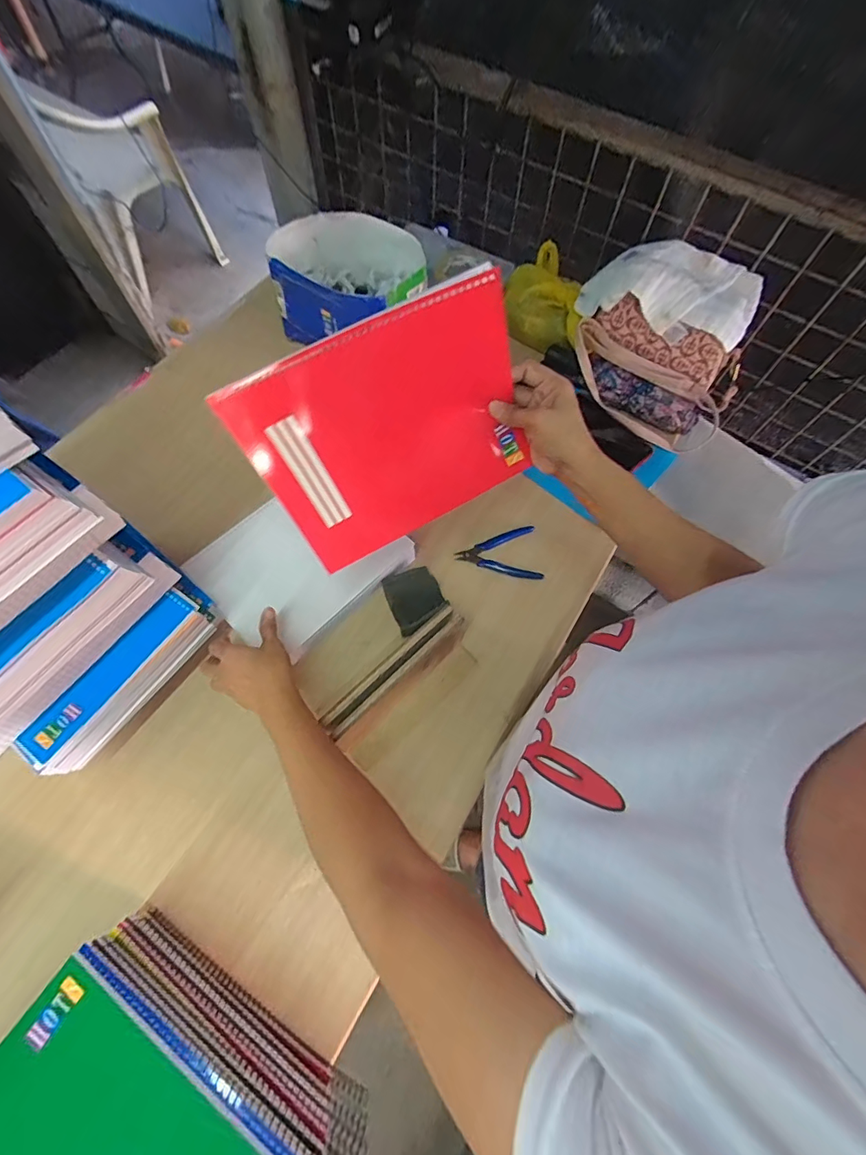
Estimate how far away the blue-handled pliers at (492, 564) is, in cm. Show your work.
Edge pixels: (454, 556), (544, 575)
Real size parallel to the image plane ≈ 13.2 cm
Size in the image = √((544 − 454)² + (575 − 556)²) = 92 px
Focal length ≈ 460 px
Distance from the camera = focal length × real size / size in the image = 460 × 13.2 / 92 = 66.0 cm
